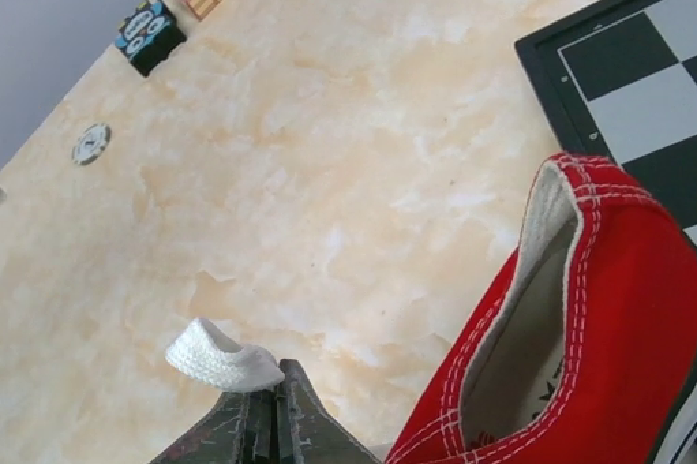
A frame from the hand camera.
Question: If you stretched a string from the shoe at (568, 401) straight to the white shoelace at (235, 367), how long would it be? [millimeters]
Answer: about 93 mm

Question: longest dimension the white shoelace at (235, 367)
[millimeters]
Answer: about 22 mm

Question: How far off is the white shoelace at (235, 367) from whoever took this picture? [millimeters]
Answer: about 110 mm

